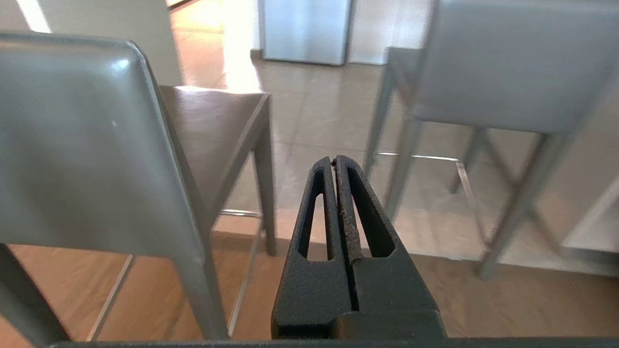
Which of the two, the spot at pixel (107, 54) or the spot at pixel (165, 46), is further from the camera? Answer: spot at pixel (165, 46)
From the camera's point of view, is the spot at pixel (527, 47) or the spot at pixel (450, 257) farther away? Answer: spot at pixel (450, 257)
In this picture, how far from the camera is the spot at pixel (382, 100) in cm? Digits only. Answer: 109.6
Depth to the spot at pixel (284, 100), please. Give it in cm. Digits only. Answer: 195.6
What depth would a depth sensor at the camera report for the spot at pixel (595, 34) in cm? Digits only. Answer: 57.0
